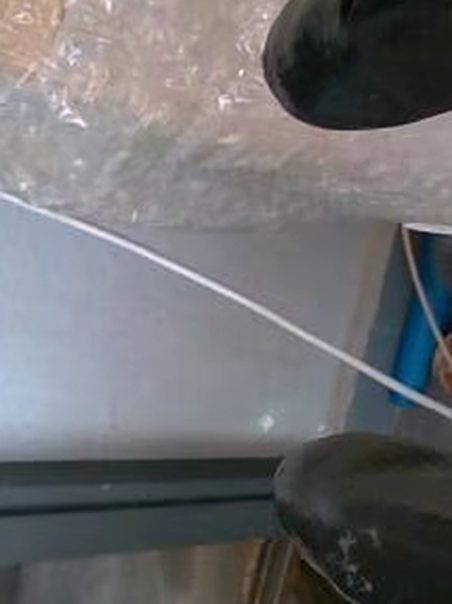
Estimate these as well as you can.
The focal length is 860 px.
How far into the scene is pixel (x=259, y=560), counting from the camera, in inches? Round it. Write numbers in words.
Forty-six inches.
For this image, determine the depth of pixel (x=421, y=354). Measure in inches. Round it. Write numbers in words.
Thirty-eight inches.
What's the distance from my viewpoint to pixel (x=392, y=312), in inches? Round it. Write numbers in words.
Thirty-nine inches.
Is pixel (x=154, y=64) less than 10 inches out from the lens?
Yes.
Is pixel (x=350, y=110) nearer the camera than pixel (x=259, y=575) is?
Yes.
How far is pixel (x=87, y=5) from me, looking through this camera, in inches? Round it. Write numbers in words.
Six inches.
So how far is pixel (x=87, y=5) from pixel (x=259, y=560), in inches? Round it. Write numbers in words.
Forty-three inches.
